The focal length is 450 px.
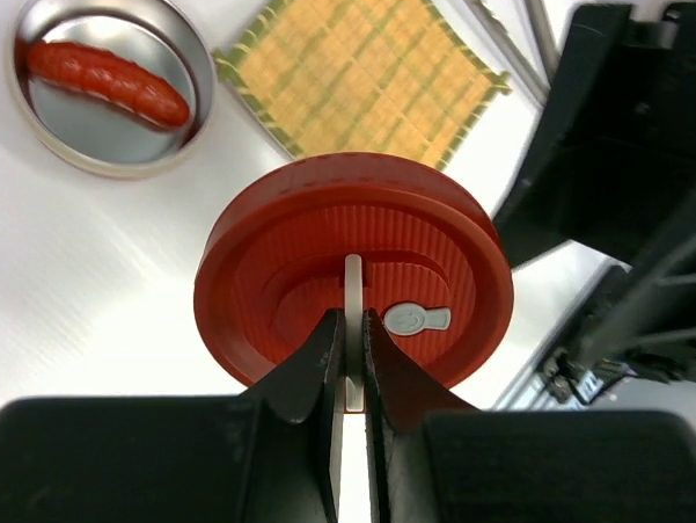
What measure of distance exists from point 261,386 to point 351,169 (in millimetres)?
72

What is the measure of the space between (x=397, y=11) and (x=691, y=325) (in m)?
0.365

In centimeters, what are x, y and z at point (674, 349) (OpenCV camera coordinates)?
(33.5, 9.0, 45.7)

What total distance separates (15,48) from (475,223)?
27.7 cm

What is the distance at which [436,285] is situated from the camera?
0.503 feet

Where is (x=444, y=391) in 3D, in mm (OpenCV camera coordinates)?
(17, 24, 82)

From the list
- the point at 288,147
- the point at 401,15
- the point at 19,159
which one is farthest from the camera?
the point at 401,15

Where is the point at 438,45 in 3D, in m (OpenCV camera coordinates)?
(0.088, -0.209, 0.436)

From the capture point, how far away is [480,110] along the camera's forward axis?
0.455 m

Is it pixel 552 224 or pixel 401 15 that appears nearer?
pixel 552 224

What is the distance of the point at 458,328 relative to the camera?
165 millimetres

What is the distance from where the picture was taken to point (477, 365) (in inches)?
6.55

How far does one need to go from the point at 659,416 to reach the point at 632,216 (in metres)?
0.191

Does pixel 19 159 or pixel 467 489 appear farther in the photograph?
pixel 19 159

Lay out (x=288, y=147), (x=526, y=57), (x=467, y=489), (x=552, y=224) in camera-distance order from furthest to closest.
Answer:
(x=526, y=57)
(x=288, y=147)
(x=552, y=224)
(x=467, y=489)

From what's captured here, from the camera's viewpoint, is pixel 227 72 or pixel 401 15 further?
pixel 401 15

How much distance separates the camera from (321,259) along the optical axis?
0.479 feet

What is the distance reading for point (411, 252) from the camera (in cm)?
14.6

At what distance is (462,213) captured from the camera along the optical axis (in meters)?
0.136

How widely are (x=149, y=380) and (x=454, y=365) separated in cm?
24.8

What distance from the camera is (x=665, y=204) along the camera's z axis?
182 millimetres

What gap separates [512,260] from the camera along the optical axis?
190 mm

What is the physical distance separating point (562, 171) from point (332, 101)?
24.6 centimetres
